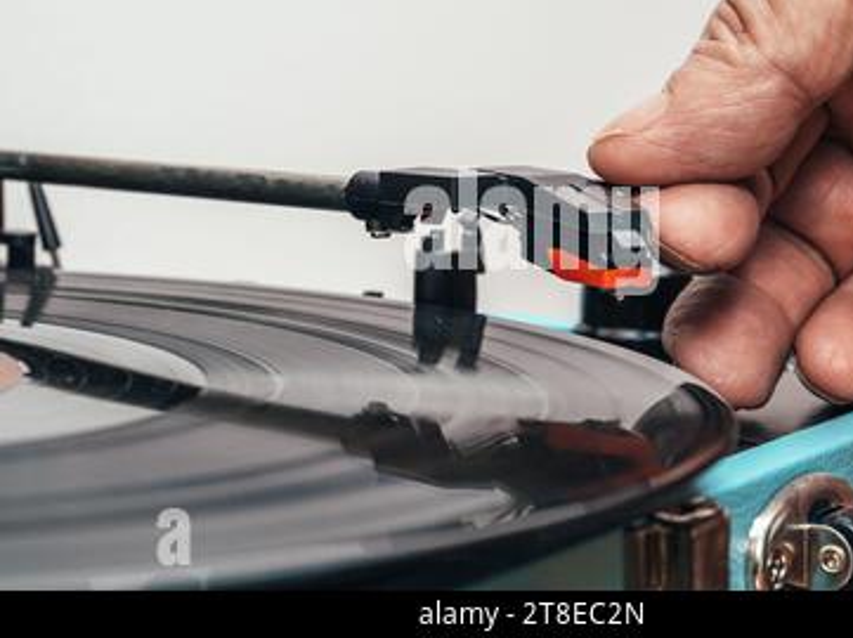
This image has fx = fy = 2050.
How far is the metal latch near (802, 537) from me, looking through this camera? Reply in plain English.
About 0.392 m from the camera.
